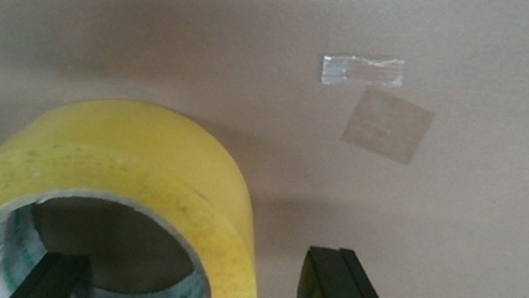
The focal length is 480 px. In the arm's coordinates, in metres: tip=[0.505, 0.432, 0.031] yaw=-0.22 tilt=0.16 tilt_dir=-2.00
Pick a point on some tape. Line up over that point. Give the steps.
Tape: at (142, 163)
Going straight down, the gripper lands at: (199, 283)
Error right in the image ≈ -0.013 m
Error up in the image ≈ 0.049 m
Image right, in the arm's axes = (cos(yaw), sin(yaw)) = (cos(-0.22), sin(-0.22)) = (0.976, -0.218)
Image up, in the arm's axes = (-sin(yaw), cos(yaw)) = (0.218, 0.976)
Move = error right × image right + error up × image up = -0.013 × (0.976, -0.218) + 0.049 × (0.218, 0.976) = (-0.002, 0.051) m
Goal = tip + move = (0.505, 0.432) + (-0.002, 0.051) = (0.503, 0.483) m
Distance to move = √((-0.002)² + 0.051²) = 0.051 m
Already lined up (within 0.02 m)? 0.051 ≥ 0.02, so no
